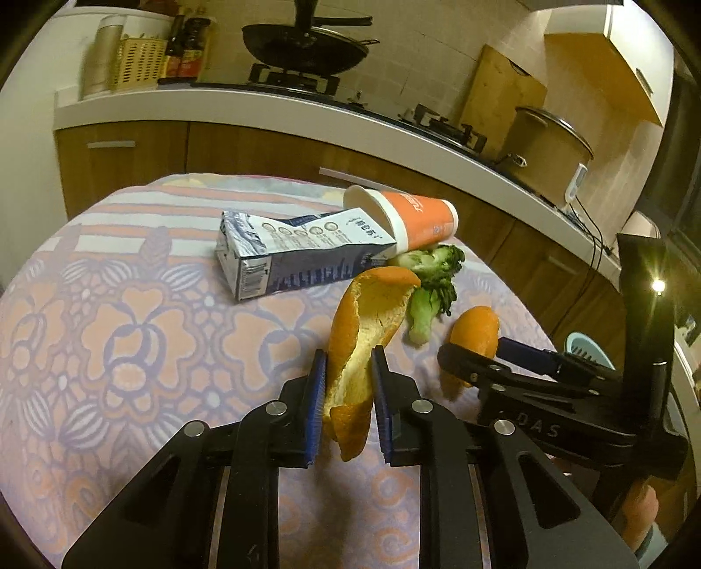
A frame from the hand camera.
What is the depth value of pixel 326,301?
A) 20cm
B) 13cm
A
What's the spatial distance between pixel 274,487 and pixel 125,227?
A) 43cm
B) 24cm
B
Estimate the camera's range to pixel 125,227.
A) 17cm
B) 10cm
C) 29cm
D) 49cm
A
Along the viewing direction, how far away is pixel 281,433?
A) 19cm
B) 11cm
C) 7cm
C
